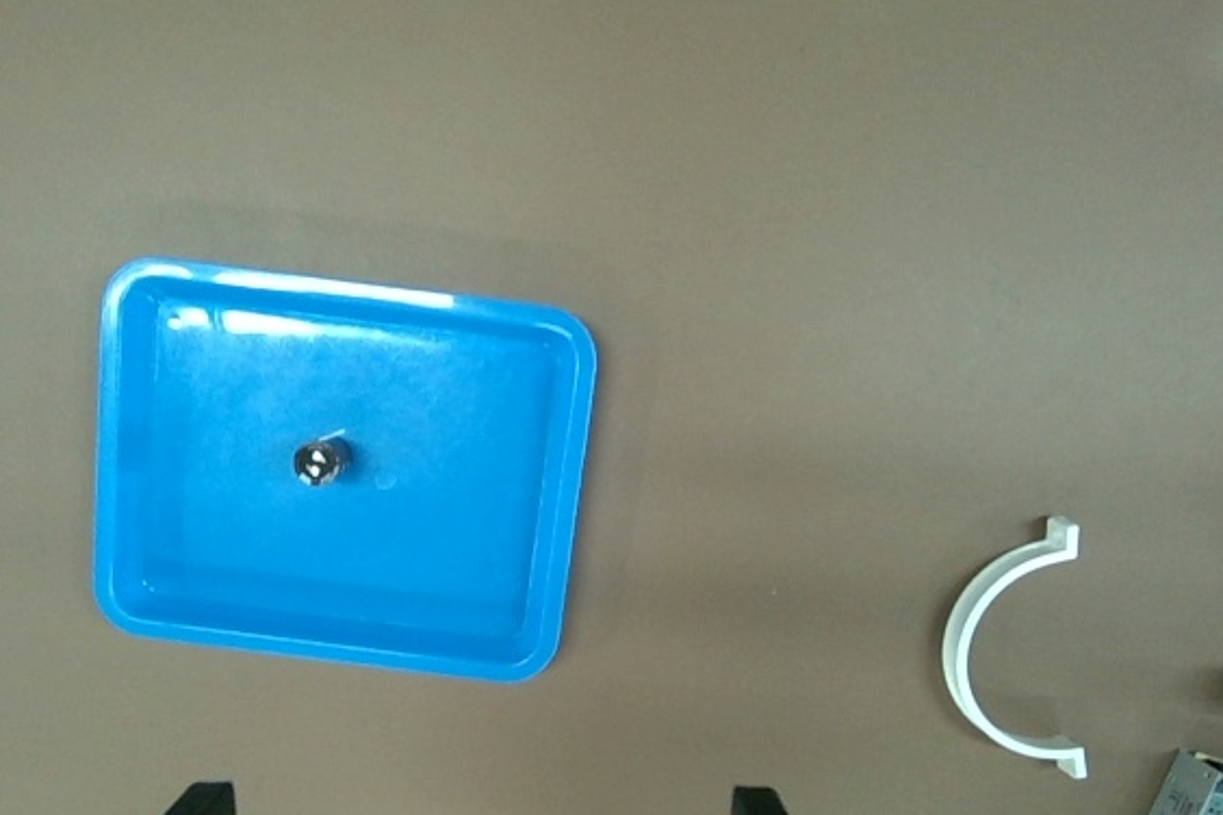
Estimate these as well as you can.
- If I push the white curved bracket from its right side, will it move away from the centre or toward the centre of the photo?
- Toward the centre
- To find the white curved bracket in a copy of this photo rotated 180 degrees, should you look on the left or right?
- Left
